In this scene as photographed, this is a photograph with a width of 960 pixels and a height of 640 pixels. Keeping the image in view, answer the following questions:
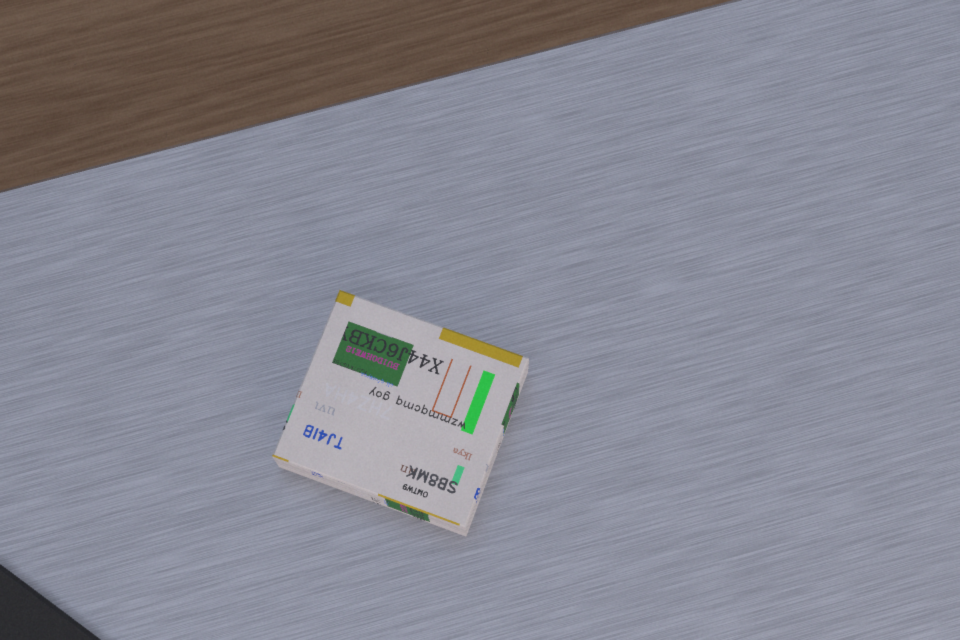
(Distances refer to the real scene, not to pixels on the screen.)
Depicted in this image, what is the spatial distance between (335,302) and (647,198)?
14.8cm

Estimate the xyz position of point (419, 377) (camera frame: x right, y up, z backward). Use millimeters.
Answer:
(-25, -24, -750)

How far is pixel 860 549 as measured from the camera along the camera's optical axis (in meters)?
0.760

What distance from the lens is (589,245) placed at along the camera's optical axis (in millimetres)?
793

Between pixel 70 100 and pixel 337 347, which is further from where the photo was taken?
pixel 70 100

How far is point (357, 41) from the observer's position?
5.003 ft

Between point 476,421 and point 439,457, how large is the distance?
0.021m

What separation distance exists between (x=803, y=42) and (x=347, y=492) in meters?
0.287

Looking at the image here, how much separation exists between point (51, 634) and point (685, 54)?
0.373 metres

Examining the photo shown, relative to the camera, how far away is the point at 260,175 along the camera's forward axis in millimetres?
802

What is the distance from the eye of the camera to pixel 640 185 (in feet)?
2.625

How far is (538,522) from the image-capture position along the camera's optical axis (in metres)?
0.763

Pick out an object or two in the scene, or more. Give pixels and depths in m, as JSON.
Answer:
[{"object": "box", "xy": [401, 412], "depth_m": 0.747}]

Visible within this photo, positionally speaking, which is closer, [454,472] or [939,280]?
[454,472]

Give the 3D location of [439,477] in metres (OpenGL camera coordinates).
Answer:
(-0.017, -0.064, -0.740)

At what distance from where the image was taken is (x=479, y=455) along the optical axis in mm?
742

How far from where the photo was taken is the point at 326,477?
0.744 meters

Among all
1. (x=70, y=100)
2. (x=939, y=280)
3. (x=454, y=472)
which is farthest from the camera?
(x=70, y=100)
